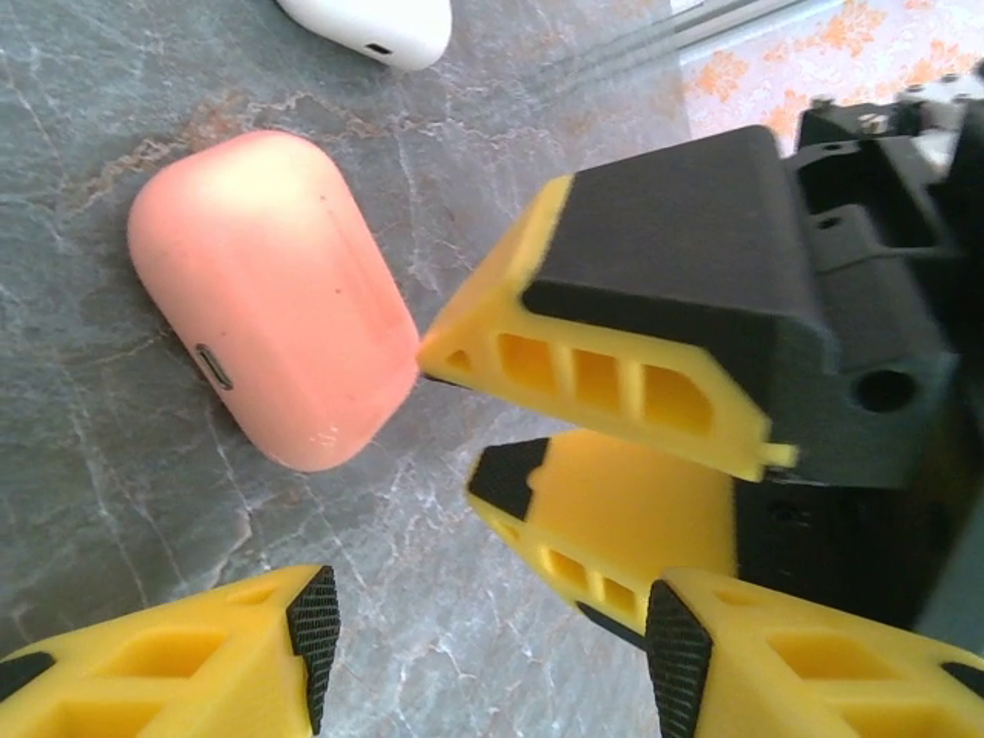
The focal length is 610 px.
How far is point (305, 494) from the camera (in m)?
0.124
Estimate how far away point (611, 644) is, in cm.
25.1
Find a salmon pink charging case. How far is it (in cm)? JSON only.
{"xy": [254, 252], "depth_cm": 9.6}
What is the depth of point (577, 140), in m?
0.301
